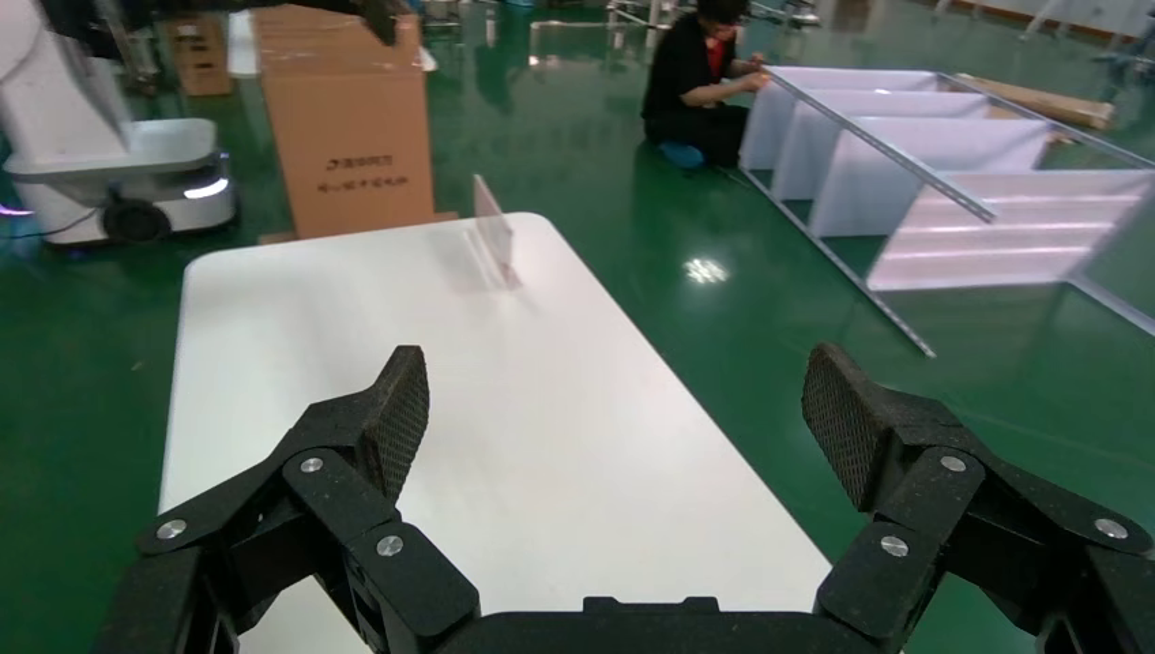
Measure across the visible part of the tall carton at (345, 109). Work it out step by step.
Physical span: about 39.3 cm
Opposite edges: (270, 121), (427, 98)
Apparent span = sqrt((427 - 270)^2 + (121 - 98)^2) = 159 px
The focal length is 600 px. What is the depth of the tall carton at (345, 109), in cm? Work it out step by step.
Depth = focal length * physical span / apparent span = 600 * 39.3 / 159 = 148.3 cm
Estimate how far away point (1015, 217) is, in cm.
191.5
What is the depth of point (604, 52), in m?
4.184
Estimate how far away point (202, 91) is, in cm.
316.8
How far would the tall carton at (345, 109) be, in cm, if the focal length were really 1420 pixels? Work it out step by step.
Depth = focal length * physical span / apparent span = 1420 * 39.3 / 159 = 351.0 cm
